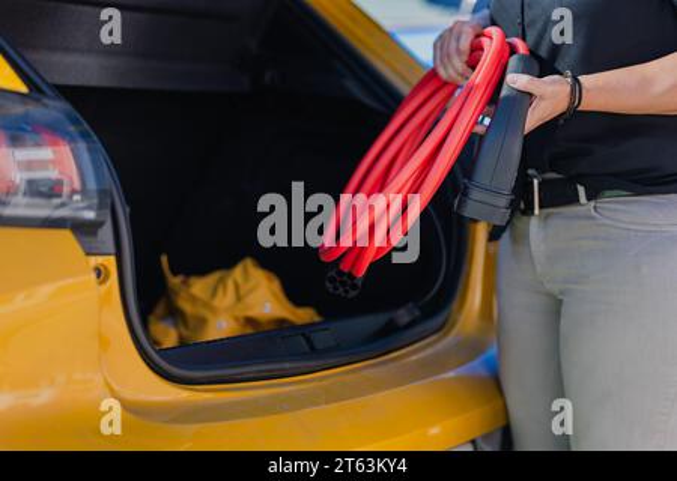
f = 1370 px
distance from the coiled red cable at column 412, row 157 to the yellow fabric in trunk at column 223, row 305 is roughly 68 centimetres
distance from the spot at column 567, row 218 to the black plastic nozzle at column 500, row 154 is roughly 18 centimetres
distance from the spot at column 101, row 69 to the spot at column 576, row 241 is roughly 90 centimetres
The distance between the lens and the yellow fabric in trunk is 253 centimetres.
